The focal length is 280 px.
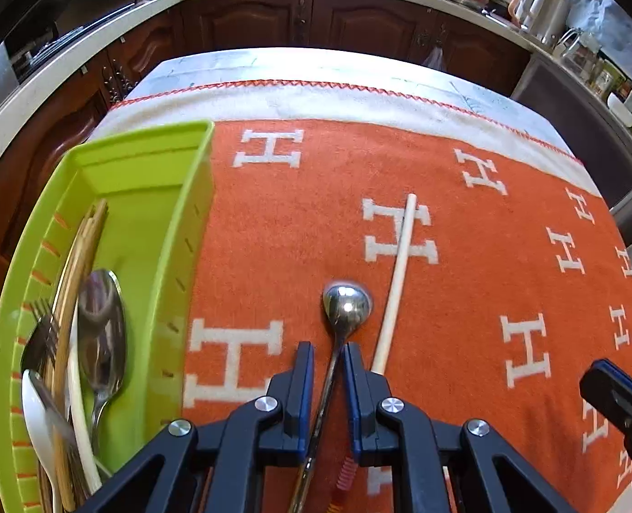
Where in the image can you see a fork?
(40,341)

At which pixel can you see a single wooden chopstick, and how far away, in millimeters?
(395, 282), 143 millimeters

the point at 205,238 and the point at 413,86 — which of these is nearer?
the point at 205,238

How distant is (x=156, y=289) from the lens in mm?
86

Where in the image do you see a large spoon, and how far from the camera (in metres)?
(102, 332), 0.097 metres

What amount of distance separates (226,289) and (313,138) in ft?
0.425

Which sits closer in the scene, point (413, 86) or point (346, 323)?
point (346, 323)

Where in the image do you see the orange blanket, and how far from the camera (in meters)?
(484, 264), 0.157 meters

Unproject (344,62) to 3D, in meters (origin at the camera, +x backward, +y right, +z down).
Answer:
(-0.293, 0.034, -0.249)

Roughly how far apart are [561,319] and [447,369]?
0.115m

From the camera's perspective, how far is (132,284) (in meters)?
0.131

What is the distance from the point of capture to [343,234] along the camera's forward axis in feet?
0.517

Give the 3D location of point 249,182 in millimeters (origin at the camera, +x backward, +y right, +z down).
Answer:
(-172, -43, -48)

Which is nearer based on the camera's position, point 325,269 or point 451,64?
point 325,269

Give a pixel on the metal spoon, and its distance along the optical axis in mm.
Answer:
(346, 307), 129 mm

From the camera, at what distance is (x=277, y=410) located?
0.240 feet

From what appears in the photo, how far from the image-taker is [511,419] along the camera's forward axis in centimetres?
11.0

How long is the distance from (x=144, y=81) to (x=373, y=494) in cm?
45.8

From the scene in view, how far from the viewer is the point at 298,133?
19.9 centimetres

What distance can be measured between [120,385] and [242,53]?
0.391 m

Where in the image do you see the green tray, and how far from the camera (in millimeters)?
(143,164), 148 millimeters

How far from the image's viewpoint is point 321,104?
22.3 cm

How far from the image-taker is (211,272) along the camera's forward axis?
0.140 metres
